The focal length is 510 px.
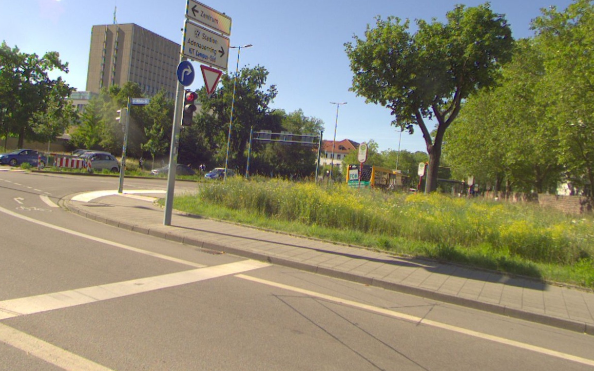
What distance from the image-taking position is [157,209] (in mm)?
15005

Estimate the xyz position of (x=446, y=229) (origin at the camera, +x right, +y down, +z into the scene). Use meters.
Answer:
(3.63, 1.05, 13.17)

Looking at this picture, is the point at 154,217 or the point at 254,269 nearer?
the point at 254,269

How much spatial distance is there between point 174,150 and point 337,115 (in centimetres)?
2536

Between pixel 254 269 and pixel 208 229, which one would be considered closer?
pixel 254 269

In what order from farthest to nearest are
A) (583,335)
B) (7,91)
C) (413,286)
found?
(7,91) → (413,286) → (583,335)

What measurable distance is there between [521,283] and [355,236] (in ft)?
11.8

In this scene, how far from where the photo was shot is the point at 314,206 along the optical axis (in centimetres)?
1462

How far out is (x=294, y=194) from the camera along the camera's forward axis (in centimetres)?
1506

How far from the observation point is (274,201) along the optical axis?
1522 cm

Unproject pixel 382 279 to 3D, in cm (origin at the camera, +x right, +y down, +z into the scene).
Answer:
(144, 156, 909)

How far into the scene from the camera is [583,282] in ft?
34.6

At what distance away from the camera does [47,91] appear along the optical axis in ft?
171

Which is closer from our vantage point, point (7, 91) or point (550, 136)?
point (550, 136)

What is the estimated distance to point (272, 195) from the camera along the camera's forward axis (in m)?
15.2

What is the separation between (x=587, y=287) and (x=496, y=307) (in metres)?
3.28

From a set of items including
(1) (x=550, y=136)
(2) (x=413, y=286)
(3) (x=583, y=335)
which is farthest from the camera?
(1) (x=550, y=136)

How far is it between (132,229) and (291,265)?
13.3ft

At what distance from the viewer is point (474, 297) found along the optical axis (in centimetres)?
864

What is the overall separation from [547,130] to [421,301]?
34.8 metres

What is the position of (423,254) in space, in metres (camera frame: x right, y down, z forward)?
(2.73, 1.47, 11.72)

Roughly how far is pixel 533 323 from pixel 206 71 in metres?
8.41

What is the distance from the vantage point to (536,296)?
30.3ft
